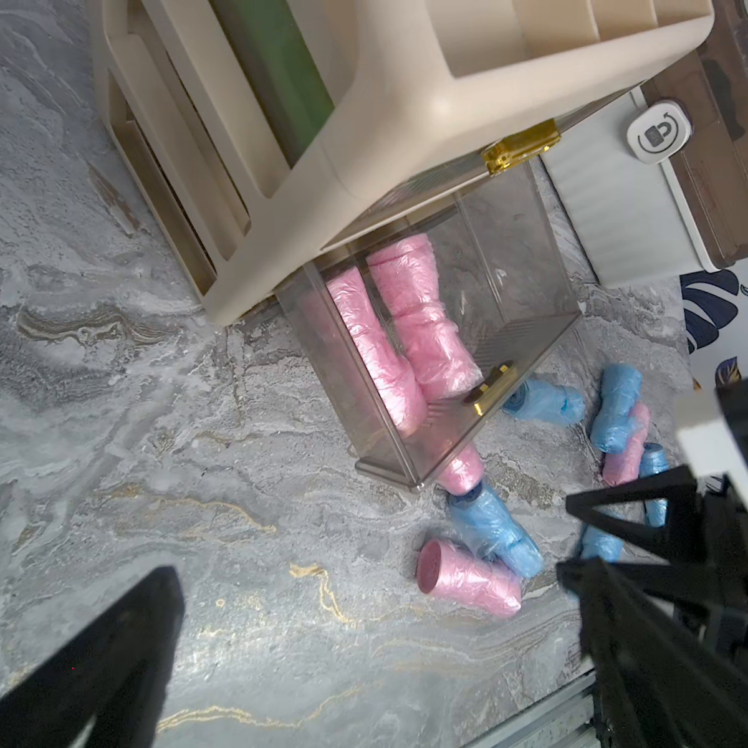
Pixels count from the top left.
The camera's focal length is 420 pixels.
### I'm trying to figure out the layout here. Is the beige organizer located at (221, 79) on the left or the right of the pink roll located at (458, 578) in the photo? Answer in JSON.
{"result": "left"}

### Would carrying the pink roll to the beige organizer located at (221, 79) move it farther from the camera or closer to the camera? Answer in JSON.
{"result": "closer"}

